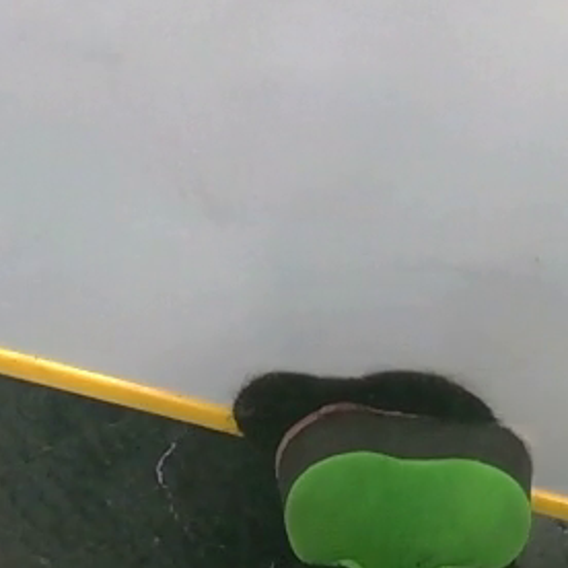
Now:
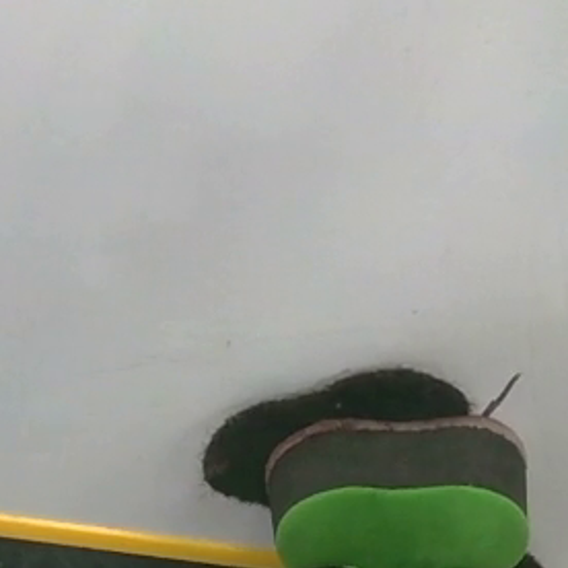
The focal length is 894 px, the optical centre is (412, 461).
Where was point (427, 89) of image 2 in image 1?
out of view
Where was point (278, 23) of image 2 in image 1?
out of view
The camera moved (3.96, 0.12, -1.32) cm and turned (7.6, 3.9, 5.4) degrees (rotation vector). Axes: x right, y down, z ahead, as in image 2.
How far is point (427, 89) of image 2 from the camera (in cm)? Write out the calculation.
Same point in image 1: out of view, so can't triangulate
Depth ≈ 10.8 cm
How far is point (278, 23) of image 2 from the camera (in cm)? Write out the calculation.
Same point in image 1: out of view, so can't triangulate
Depth ≈ 10.1 cm
